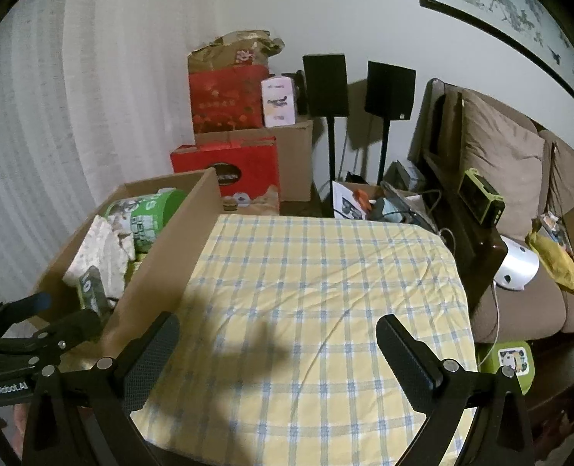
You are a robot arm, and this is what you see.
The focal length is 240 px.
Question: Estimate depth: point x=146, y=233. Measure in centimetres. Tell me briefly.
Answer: Around 30.5 centimetres.

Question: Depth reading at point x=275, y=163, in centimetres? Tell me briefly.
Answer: Roughly 63.7 centimetres from the viewpoint.

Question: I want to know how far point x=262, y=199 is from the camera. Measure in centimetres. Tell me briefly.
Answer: It's 71.3 centimetres away.

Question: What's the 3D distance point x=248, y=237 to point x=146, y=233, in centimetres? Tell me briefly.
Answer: Estimated: 16.7 centimetres.

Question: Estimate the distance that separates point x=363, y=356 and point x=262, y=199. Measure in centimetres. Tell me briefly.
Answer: About 56.3 centimetres, straight-line.

